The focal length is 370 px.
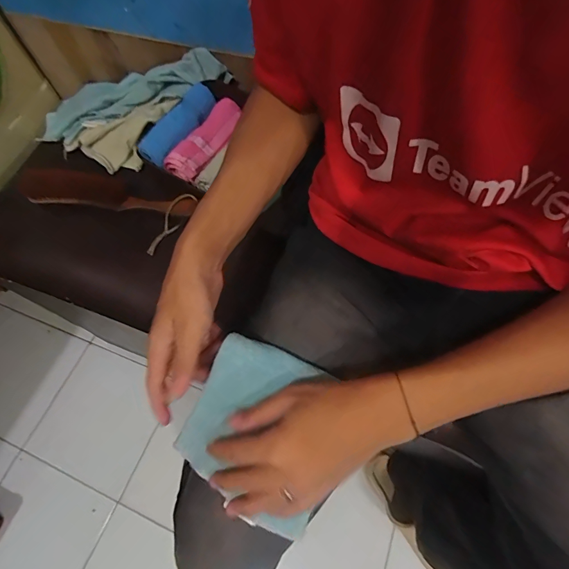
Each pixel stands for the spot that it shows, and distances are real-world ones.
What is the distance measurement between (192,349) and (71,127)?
457mm

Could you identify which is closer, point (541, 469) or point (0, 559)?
point (541, 469)

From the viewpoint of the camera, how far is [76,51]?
0.682 metres

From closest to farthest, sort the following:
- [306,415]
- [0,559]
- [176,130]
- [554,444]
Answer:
1. [306,415]
2. [554,444]
3. [176,130]
4. [0,559]

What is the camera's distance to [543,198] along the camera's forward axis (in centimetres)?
26.5

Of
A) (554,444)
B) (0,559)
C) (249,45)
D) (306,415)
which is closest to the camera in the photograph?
(306,415)

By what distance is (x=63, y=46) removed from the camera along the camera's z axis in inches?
26.35

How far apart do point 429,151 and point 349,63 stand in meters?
0.086

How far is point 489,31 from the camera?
7.21 inches

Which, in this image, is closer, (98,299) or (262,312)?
(262,312)

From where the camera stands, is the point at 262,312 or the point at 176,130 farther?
the point at 176,130

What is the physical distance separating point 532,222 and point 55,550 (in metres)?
1.105

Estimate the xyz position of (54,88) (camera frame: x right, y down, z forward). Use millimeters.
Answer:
(-508, -434, 809)

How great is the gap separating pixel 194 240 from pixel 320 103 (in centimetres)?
16.3

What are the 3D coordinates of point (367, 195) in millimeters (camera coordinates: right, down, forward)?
(75, -81, 334)

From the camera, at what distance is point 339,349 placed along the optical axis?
0.351 meters

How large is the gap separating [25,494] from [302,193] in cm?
99.0

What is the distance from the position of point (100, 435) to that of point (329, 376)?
0.779 metres

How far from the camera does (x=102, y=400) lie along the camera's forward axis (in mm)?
894

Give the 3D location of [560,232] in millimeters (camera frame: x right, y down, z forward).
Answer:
(200, -38, 266)

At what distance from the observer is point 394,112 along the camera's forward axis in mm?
254

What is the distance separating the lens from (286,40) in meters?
0.285

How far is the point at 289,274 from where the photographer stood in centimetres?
39.1
